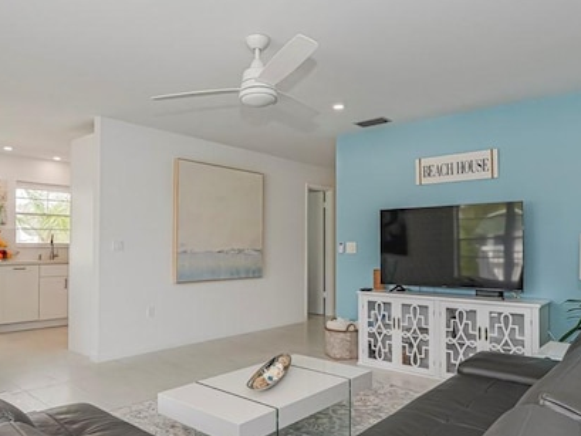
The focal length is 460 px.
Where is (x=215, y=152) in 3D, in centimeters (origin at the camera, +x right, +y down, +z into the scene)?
(-96, -82, 575)

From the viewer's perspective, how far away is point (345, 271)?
17.6ft

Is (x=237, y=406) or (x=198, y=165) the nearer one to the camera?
(x=237, y=406)

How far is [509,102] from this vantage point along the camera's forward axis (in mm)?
4279

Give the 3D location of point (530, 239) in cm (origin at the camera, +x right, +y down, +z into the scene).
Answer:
(213, 19, 419)

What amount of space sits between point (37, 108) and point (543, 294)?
4.91 metres

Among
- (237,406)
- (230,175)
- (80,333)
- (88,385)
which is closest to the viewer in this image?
(237,406)

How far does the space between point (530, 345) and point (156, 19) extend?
143 inches

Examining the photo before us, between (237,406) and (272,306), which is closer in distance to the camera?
(237,406)

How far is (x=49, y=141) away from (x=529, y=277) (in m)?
5.55

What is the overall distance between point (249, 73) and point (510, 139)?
9.06 ft

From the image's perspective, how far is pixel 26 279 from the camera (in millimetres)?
6083

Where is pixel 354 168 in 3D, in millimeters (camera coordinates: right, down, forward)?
(718, -566, 5283)

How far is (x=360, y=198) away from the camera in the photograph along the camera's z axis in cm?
523

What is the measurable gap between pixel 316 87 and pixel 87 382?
3133mm

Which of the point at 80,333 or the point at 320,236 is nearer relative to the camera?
the point at 80,333

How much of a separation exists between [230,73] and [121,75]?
2.78ft

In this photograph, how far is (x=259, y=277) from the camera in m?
6.22

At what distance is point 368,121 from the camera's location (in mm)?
4830

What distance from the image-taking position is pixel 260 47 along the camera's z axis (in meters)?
2.87

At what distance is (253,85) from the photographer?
2676 millimetres

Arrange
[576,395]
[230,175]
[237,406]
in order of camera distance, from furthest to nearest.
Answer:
1. [230,175]
2. [237,406]
3. [576,395]

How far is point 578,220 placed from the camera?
3968 mm
